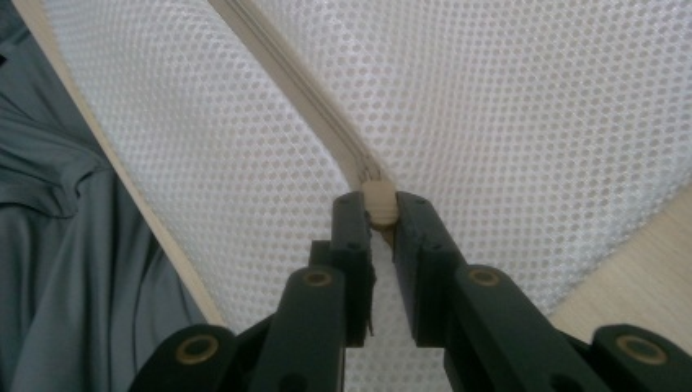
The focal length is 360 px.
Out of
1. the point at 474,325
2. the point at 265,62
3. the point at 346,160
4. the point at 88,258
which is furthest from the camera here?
the point at 88,258

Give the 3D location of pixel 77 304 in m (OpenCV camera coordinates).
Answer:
(-0.167, 0.068, 0.219)

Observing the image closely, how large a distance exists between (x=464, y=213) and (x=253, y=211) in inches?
2.94

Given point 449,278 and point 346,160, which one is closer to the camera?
point 449,278

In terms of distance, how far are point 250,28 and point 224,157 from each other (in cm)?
6.4

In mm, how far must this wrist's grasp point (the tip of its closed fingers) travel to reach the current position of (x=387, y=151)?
25

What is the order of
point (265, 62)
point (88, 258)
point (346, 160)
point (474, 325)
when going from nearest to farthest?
point (474, 325) < point (346, 160) < point (265, 62) < point (88, 258)

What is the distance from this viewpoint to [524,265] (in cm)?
12.3

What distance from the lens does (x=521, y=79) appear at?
0.488 ft

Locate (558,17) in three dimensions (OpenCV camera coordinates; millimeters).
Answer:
(90, -75, 148)

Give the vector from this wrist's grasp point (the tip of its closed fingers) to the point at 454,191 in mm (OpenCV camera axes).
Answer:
(31, -8, 18)

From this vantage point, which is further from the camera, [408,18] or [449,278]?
[408,18]

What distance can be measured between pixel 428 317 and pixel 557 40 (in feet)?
0.442

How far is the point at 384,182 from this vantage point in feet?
0.371

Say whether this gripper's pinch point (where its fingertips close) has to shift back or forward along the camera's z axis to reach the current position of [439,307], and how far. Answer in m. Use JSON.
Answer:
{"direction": "back", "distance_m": 0.037}

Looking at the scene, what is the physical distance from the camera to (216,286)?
13.0 cm

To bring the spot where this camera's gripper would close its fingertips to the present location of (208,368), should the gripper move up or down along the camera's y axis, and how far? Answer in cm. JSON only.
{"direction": "down", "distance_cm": 1.9}

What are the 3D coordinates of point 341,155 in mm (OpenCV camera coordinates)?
(-1, -13, 116)

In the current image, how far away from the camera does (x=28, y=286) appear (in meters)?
0.223

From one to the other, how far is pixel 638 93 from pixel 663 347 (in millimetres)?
116

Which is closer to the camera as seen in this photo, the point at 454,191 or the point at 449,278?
the point at 449,278

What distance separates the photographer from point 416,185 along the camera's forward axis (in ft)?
0.413

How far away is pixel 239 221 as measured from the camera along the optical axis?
0.122 m

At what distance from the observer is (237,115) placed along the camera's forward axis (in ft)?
0.407

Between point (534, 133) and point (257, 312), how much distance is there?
0.408 feet

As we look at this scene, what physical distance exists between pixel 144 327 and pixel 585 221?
0.240 m

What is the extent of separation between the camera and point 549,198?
5.15 inches
